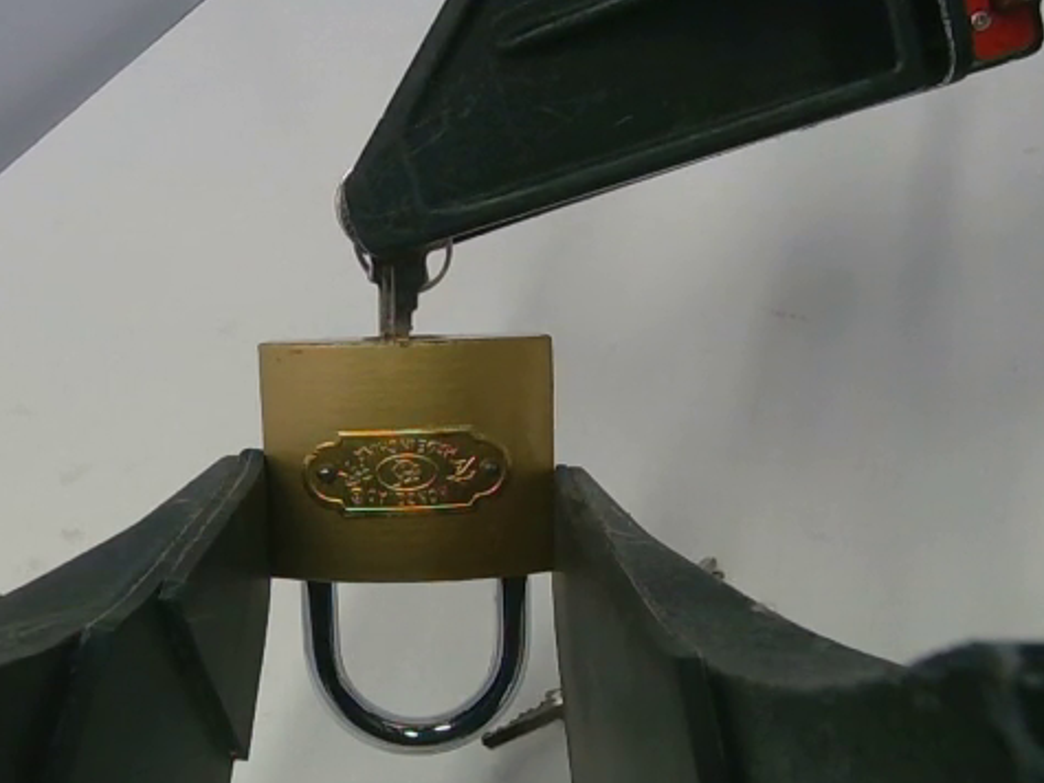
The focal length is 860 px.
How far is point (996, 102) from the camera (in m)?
0.374
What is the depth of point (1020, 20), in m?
0.109
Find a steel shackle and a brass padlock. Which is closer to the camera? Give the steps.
Steel shackle: at (438, 733), depth ≈ 15.6 cm
Brass padlock: at (409, 447), depth ≈ 13.6 cm
Depths: 13.6 < 15.6
Answer: brass padlock
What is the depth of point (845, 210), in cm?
35.1
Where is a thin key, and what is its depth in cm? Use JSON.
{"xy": [541, 715], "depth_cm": 23.8}
